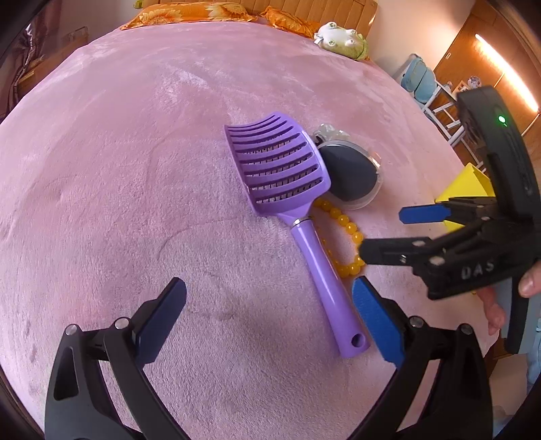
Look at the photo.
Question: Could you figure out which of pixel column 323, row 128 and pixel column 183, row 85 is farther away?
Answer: Pixel column 183, row 85.

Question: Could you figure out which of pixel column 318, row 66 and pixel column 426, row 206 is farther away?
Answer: Pixel column 318, row 66.

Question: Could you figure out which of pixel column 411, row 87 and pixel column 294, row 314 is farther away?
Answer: Pixel column 411, row 87.

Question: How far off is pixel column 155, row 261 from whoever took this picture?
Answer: Around 133 millimetres.

